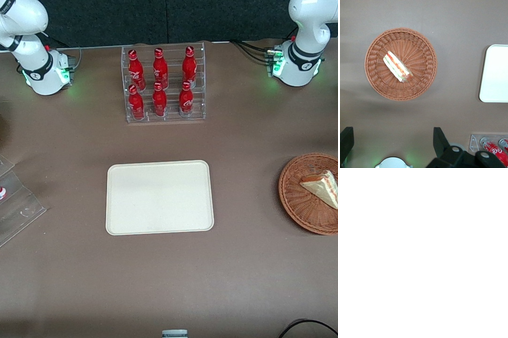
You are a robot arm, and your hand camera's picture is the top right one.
What's the range from the camera to the sandwich at (397, 67)? [cm] No need to be exact. Just the number. -> 51
I need the width of the basket at (417, 52). [cm] No need to be exact. Just the number. -> 29
Width of the sandwich at (397, 67) please. [cm] No need to be exact. Just the number. -> 5
how far is the tray at (500, 73) from the sandwich at (397, 67) in real life
[cm] No need to be exact. Just the number. -> 48
